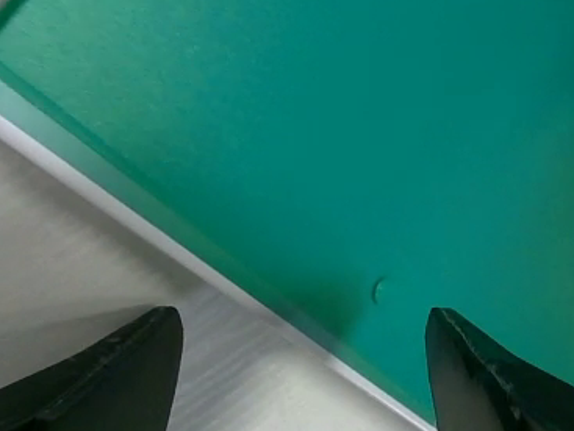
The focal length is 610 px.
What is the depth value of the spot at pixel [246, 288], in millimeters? ~156 millimeters
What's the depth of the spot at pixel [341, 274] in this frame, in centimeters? ~17.5 centimeters
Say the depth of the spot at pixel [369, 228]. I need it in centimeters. ~17.8 centimeters
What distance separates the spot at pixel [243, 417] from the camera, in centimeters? ~17.6 centimeters
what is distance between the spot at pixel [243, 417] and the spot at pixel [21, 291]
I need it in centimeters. ~7.8 centimeters
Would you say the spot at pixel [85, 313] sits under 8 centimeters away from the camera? no
